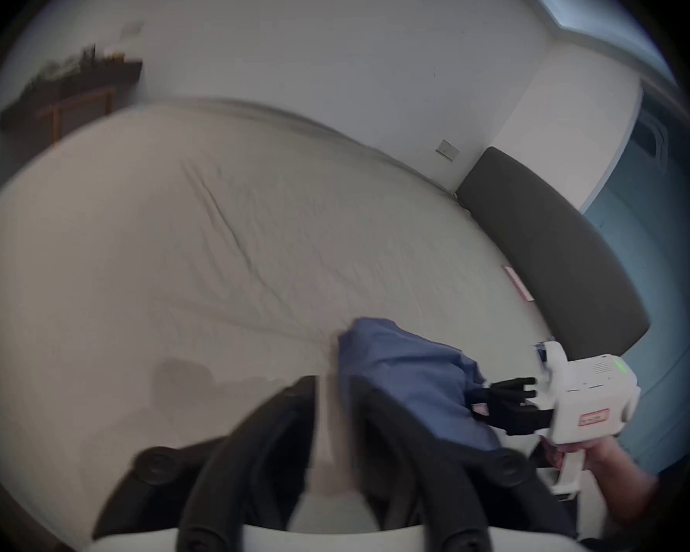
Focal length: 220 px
- Please tell me the depth of the point at column 393, row 211 as seen from the camera. Use cm. Leave out the unit.
= 55.6
- distance from camera to the point at column 335, row 170? Use cm. Leave out the unit.
= 57.8
- In this picture, how far from the camera is the point at column 373, row 142? Use cm. Leave out the unit.
= 117.8
- Which sits in front relative to the camera, the point at column 230, row 309 or the point at column 338, row 258?
= point at column 230, row 309
- Can you estimate how far the point at column 230, row 309 is from the point at column 335, row 170? Use cm. Leave out the unit.
= 51.6
- what is distance between the point at column 360, row 344 and the point at column 373, row 142
Use cm. Leave out the unit.
= 131.7
